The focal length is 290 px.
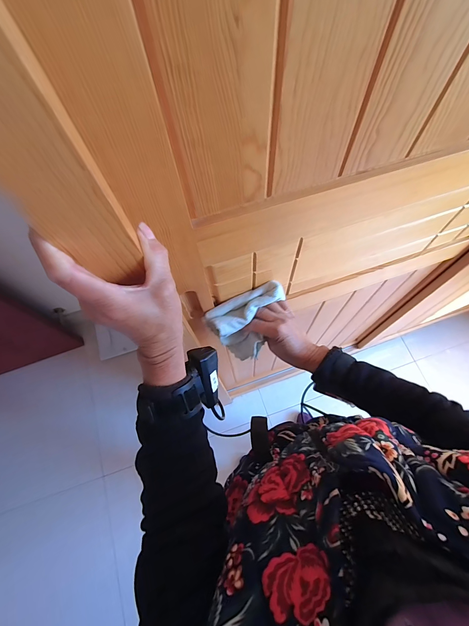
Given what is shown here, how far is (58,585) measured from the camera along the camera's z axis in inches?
46.23

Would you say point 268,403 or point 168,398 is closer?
point 168,398

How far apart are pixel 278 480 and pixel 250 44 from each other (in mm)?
347

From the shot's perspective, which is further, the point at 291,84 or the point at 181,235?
the point at 181,235

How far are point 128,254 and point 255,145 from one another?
14.2cm

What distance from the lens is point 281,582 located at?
18.0 centimetres

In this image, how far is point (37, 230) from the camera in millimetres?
182

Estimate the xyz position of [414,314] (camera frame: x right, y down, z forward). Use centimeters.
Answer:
(76.1, 0.9, 117.9)

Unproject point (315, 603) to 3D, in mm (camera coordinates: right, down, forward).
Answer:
(48, 172, 161)

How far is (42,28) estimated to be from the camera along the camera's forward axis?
14.4 centimetres

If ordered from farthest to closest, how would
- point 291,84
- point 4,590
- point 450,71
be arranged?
point 4,590, point 450,71, point 291,84

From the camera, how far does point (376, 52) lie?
0.215 meters

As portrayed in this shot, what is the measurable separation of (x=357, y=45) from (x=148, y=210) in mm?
202

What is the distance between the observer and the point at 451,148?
1.101 ft

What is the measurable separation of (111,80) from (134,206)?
0.095 meters

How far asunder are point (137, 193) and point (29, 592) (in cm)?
170.1

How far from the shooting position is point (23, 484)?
1340 mm

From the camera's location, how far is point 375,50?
0.698 ft

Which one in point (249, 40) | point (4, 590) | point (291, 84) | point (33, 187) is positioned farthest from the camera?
point (4, 590)

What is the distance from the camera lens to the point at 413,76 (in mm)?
241

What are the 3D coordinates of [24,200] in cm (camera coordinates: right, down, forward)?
(-11.4, -6.1, 16.2)

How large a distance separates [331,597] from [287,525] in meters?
0.061

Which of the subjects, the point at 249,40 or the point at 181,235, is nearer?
the point at 249,40
